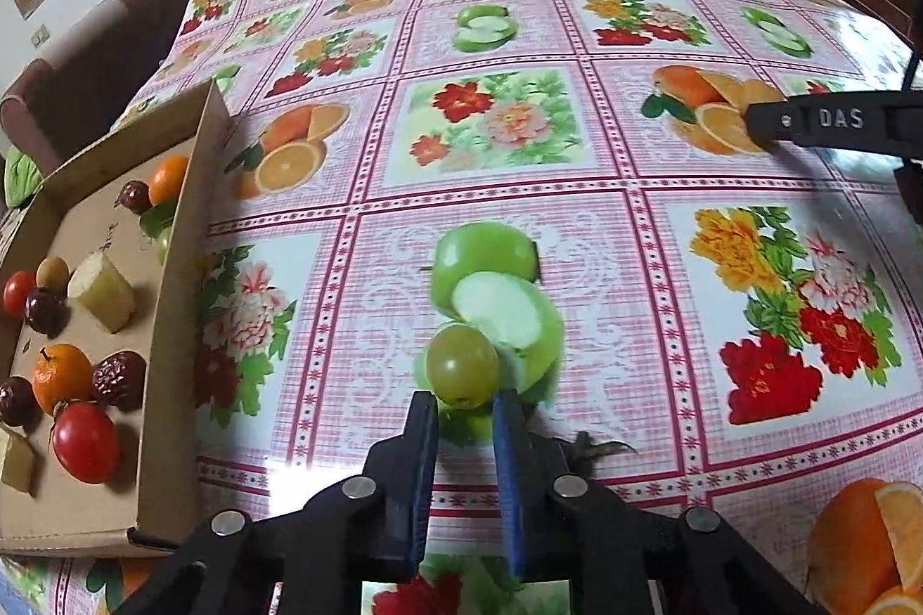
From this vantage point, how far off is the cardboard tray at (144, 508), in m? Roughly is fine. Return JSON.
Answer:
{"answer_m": 0.09}
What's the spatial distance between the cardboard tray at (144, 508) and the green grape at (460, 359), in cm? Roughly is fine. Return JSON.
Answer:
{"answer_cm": 11}
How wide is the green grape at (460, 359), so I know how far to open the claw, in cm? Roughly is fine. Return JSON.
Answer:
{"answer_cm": 2}
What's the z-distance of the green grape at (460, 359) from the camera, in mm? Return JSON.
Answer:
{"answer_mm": 127}
